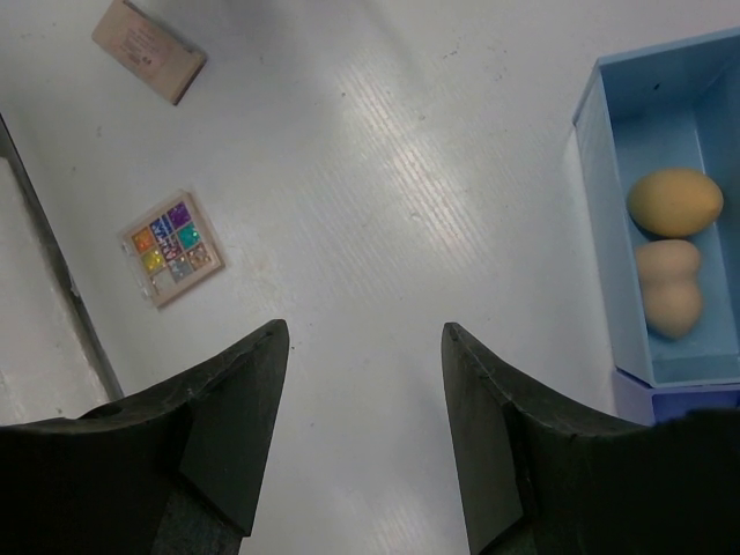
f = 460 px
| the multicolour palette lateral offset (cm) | left 16.5 |
